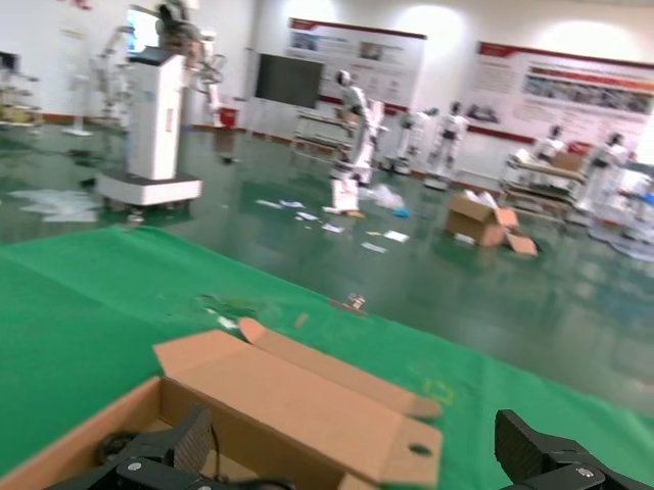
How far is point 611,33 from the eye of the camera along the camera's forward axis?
5.25m

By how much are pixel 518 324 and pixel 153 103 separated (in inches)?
115.61

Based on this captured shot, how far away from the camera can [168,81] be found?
9.238ft

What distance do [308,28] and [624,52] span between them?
4535 mm

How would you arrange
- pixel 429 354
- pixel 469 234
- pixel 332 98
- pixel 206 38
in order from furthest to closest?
pixel 332 98 → pixel 469 234 → pixel 206 38 → pixel 429 354

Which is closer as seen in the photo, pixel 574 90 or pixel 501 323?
pixel 501 323

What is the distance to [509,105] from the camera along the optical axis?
5732mm

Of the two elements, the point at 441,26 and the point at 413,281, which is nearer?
the point at 413,281

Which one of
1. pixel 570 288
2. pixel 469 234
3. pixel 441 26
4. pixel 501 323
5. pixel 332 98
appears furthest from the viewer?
pixel 332 98

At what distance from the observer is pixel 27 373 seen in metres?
0.44

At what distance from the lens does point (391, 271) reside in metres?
3.03

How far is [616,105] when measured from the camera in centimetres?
533.2

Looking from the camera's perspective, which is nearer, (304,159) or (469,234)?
(469,234)

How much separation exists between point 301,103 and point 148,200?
4.15 m

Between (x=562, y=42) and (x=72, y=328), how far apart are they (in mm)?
6725

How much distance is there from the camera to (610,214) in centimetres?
521.4

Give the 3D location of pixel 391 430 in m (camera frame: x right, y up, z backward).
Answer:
(0.069, -0.203, -0.442)

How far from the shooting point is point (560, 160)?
5.30 m

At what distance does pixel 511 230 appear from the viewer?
4382 millimetres

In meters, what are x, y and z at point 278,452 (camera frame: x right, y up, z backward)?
(-0.047, -0.190, -0.369)

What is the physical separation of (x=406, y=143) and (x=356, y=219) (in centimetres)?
278.3

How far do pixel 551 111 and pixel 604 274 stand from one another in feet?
9.01

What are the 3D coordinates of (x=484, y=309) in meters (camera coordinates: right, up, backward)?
(1.060, -0.423, -2.718)
